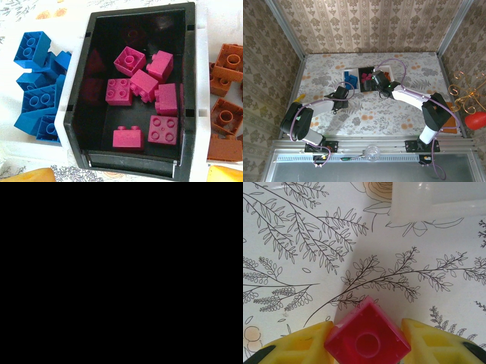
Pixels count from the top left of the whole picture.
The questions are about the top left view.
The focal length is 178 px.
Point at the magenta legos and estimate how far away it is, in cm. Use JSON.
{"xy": [141, 86], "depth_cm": 21.3}
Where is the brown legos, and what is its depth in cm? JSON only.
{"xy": [230, 113], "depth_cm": 18.8}
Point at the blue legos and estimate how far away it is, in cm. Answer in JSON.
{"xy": [37, 100], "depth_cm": 22.5}
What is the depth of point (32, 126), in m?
0.23
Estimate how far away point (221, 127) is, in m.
0.18
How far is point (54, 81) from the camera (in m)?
0.28
